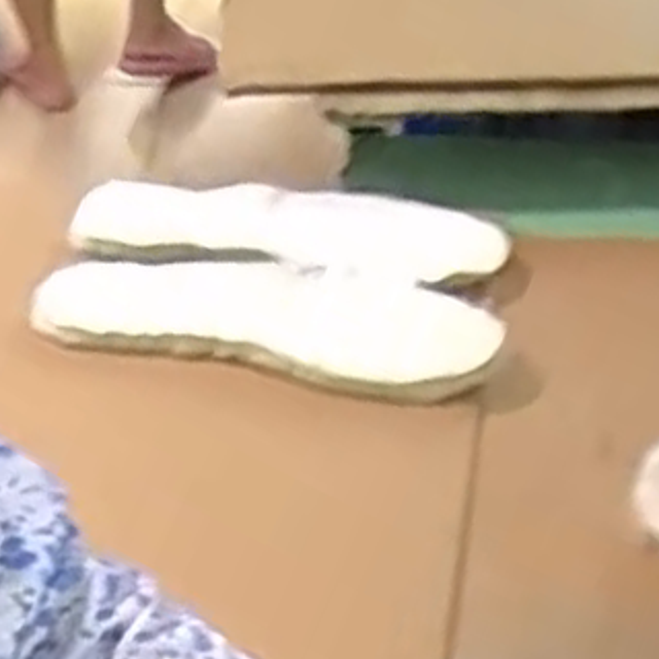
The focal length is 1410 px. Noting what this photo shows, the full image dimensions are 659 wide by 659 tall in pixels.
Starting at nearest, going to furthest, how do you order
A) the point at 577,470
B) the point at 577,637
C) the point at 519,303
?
the point at 577,637, the point at 577,470, the point at 519,303

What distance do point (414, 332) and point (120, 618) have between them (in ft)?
1.62

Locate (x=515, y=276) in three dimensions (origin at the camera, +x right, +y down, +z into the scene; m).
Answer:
(0.115, -0.032, 0.874)

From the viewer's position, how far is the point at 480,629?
2.228 feet

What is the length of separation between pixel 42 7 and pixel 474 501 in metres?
1.94

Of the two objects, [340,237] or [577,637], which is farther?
[340,237]

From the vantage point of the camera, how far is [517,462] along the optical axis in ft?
2.52

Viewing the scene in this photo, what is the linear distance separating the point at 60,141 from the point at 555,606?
6.397 feet

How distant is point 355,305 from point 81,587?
0.52 metres

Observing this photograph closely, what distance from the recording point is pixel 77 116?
8.097ft

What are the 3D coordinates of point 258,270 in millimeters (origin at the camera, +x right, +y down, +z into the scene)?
(-44, -36, 868)

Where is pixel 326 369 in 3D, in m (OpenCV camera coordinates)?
(-0.002, 0.023, 0.810)

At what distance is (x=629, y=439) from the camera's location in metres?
0.79

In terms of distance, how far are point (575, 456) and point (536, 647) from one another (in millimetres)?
143

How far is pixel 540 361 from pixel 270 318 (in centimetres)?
16.1

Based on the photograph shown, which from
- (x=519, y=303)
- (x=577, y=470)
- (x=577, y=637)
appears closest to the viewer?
(x=577, y=637)

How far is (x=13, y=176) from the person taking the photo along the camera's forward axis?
8.153ft

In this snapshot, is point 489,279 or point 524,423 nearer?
point 524,423

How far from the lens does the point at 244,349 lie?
0.82 meters

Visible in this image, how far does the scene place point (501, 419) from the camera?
779mm

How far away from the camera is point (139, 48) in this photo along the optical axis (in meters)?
2.46

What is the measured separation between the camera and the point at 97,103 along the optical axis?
97.32 inches

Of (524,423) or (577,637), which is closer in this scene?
(577,637)
